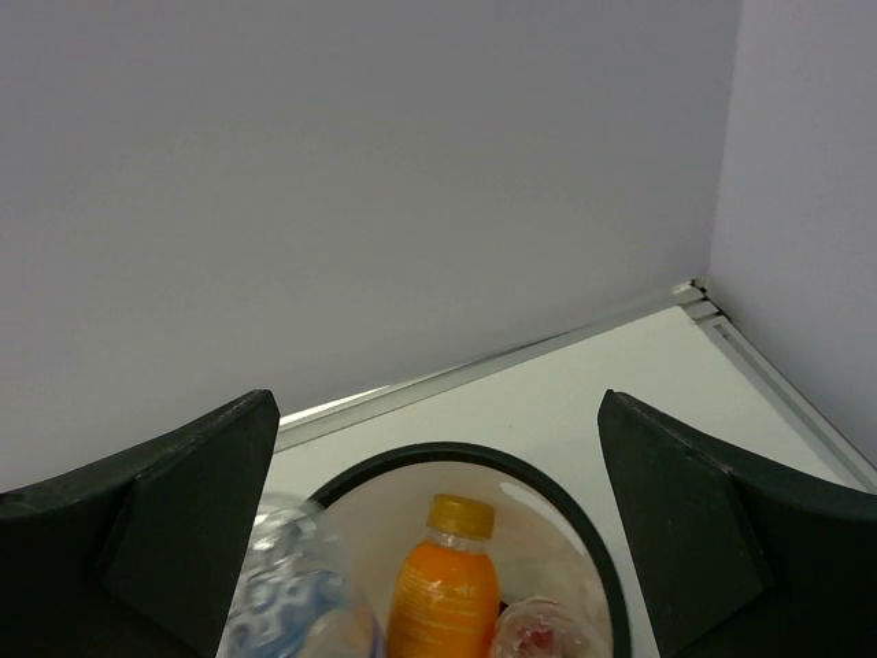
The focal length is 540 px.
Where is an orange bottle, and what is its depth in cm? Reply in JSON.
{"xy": [446, 602], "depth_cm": 29.7}
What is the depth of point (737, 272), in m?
0.632
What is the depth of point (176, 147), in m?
0.445
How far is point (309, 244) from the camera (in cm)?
53.5
